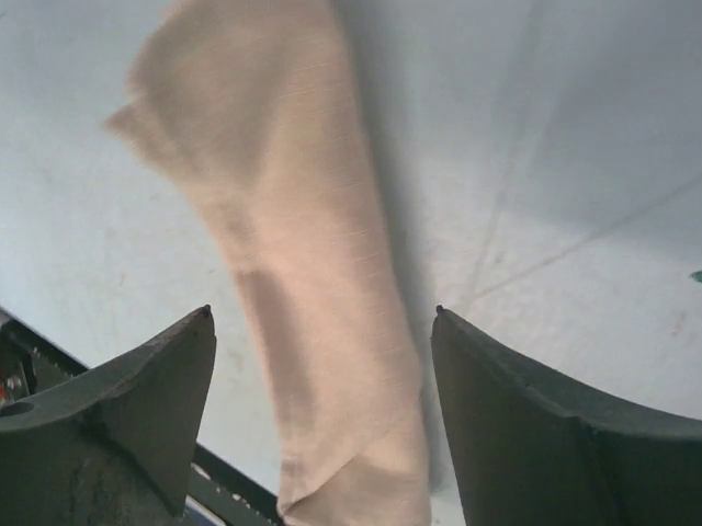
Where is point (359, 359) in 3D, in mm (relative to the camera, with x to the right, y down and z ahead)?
(3, 42, 205)

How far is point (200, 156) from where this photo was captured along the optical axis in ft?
0.517

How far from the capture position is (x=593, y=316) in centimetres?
17.4

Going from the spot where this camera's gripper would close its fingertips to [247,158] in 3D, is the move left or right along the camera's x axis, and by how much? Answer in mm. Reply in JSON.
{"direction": "left", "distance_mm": 28}

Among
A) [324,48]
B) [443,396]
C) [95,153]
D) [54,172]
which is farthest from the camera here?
[54,172]

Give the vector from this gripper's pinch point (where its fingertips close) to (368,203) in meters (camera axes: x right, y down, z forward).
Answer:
(0.015, -0.040, 0.032)

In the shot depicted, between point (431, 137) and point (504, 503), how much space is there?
12.4 centimetres

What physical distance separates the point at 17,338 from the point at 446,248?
16.72 inches

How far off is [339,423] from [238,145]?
0.444 ft

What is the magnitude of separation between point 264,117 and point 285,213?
0.039 metres

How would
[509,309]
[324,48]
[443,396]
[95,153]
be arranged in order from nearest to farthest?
[443,396], [324,48], [509,309], [95,153]

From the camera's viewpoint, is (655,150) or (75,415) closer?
(75,415)

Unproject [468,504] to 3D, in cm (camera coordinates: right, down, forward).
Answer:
(2.8, 5.7, 11.3)

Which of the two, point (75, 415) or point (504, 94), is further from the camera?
point (504, 94)

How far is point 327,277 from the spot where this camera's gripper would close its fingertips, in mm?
46

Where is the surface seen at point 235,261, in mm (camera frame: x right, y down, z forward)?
(-53, -1, 215)

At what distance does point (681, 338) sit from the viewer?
0.537 ft

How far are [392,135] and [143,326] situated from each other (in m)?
0.228

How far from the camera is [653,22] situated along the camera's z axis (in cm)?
13.4

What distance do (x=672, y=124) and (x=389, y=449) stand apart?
169 millimetres

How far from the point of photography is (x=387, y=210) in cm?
19.5

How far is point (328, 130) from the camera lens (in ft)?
0.557

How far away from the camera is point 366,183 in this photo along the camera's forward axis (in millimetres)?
180

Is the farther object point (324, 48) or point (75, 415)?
point (324, 48)

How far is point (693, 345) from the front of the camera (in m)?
0.163

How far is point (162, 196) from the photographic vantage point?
255 millimetres

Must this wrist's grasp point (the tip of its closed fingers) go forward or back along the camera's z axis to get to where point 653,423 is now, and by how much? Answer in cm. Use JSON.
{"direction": "back", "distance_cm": 8.3}
